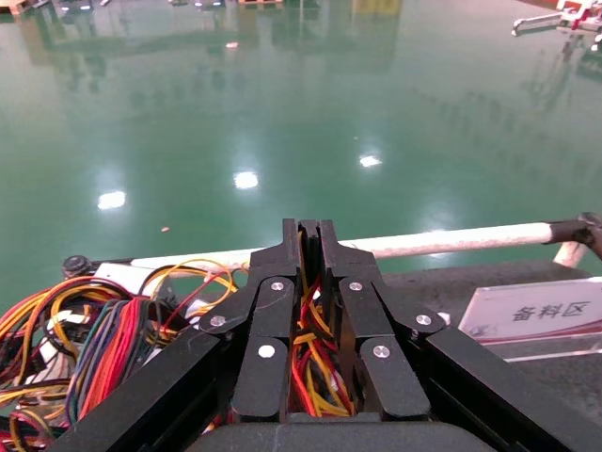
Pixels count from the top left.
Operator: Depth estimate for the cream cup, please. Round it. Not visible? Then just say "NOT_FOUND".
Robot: NOT_FOUND
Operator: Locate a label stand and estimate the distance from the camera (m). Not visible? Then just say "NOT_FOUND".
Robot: [556, 312], 0.5 meters
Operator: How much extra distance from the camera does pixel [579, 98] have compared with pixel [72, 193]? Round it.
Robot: 1.2 meters
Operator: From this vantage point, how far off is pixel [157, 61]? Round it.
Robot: 3.7 meters
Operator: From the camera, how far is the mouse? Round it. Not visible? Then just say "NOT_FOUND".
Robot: NOT_FOUND
